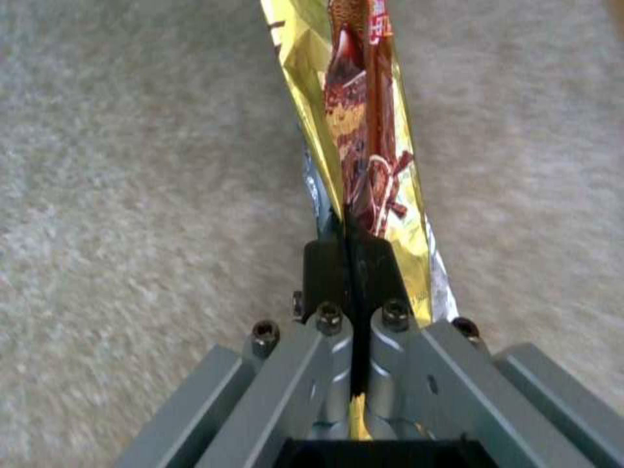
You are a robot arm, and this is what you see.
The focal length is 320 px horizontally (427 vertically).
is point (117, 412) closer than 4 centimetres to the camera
no
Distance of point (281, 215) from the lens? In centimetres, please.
approx. 14.3 centimetres
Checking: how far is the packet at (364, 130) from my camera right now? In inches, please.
approx. 5.1 inches
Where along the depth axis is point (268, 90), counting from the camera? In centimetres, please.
approx. 15.9 centimetres
